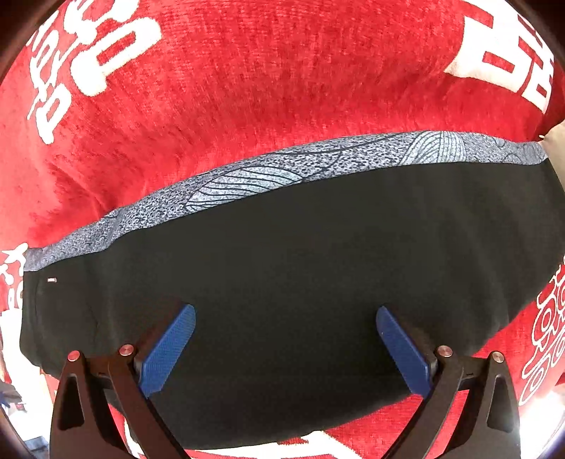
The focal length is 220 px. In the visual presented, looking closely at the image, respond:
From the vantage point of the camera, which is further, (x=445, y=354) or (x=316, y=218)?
(x=316, y=218)

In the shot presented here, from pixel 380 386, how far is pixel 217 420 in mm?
100

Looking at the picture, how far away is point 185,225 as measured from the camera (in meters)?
0.150

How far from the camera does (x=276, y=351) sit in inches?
4.39

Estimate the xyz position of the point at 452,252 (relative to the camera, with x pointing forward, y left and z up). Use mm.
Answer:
(117, -116, -9)

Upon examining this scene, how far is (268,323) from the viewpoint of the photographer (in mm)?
118

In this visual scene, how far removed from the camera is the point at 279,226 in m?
0.140

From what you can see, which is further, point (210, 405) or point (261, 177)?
point (261, 177)

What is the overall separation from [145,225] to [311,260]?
0.448 ft

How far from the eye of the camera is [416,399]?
0.087 metres

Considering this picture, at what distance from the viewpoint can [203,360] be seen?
11.3 centimetres

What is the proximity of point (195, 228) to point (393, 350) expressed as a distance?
0.145 m

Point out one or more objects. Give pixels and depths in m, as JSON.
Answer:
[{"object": "pants", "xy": [299, 282], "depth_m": 0.125}, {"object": "blue-grey patterned strip", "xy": [247, 176], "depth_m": 0.151}]

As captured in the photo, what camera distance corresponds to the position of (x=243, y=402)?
100mm

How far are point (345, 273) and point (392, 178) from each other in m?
0.079

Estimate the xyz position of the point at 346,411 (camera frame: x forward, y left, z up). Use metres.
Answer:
(0.091, -0.035, -0.097)

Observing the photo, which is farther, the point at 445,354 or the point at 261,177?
the point at 261,177

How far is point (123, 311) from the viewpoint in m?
0.133
